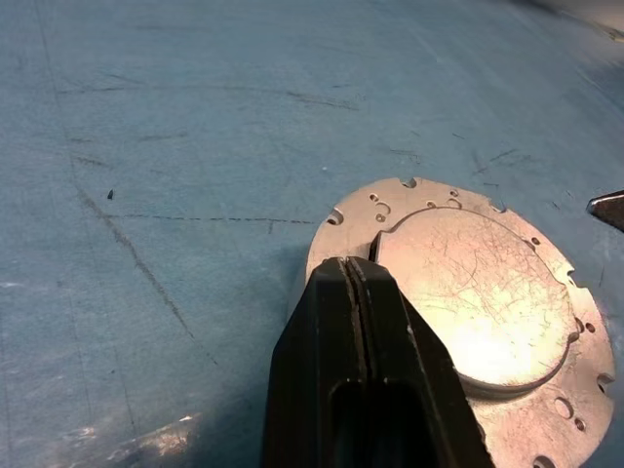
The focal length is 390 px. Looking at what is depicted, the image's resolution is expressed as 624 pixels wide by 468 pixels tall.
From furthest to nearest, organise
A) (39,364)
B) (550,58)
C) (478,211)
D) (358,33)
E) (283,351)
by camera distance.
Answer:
(550,58) > (358,33) > (478,211) > (39,364) > (283,351)

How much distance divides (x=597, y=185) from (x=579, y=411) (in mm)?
259

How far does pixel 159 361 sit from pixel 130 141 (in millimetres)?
91

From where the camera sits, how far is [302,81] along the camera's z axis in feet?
0.75

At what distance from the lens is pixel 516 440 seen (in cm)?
9.0

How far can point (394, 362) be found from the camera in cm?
6.3

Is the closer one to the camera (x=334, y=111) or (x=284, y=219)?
(x=284, y=219)

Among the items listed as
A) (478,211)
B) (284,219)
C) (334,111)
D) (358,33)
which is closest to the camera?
(478,211)

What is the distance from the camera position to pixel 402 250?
0.11m

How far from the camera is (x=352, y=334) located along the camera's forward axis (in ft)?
0.22

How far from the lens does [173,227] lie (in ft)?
0.46

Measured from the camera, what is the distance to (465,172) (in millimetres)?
234

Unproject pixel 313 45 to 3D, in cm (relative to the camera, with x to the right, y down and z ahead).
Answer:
(0.2, -13.1, 26.1)

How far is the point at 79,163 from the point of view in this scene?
14.1 centimetres

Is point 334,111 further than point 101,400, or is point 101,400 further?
point 334,111

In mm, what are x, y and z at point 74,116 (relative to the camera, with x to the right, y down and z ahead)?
(-95, -48, 153)

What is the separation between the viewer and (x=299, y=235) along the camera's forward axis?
0.16 metres

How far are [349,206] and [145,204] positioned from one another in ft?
0.25

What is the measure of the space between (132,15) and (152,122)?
8.6cm

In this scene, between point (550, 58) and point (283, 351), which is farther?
point (550, 58)

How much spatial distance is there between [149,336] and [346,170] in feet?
0.40

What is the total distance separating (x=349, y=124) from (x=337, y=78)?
46 mm

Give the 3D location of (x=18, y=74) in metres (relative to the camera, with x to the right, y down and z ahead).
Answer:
(-0.119, -0.066, 0.155)
